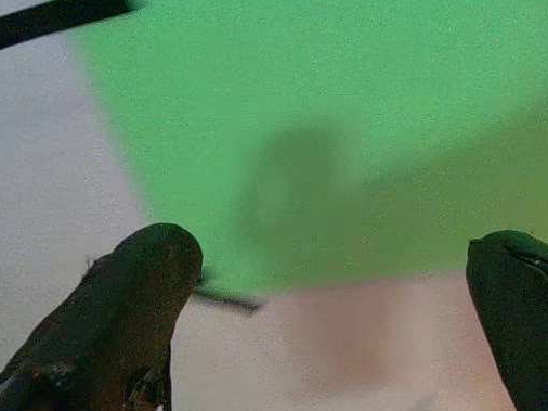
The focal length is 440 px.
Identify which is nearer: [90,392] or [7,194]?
[90,392]

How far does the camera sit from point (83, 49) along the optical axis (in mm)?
255

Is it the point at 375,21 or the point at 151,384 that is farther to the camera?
the point at 375,21

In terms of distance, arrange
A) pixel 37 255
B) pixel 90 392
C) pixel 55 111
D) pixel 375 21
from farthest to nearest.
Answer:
pixel 37 255 > pixel 55 111 > pixel 375 21 > pixel 90 392

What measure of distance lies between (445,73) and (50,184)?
26.7 centimetres

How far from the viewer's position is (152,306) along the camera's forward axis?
3.04 inches

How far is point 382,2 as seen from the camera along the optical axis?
0.232 meters

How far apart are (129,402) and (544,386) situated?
2.64 inches

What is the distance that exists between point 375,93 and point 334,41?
3.9 centimetres

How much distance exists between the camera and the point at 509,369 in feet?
0.258

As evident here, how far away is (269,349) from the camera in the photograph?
1.341ft

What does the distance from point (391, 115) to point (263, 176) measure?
91 millimetres

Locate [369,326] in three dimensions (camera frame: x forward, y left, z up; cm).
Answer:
(38.6, -8.5, -10.8)

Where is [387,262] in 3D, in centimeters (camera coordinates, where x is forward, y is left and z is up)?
(33.7, -8.8, -4.5)

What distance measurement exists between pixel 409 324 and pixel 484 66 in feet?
0.750

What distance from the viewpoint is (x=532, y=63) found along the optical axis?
24.5 centimetres

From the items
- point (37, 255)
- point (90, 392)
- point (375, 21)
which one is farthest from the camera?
point (37, 255)

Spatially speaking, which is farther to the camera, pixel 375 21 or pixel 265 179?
pixel 265 179

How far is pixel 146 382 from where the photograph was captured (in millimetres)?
76

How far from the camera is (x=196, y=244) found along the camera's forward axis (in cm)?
10.3

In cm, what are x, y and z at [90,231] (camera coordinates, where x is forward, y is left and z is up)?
(33.4, 13.6, -1.9)

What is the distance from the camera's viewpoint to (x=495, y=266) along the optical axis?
0.087 meters
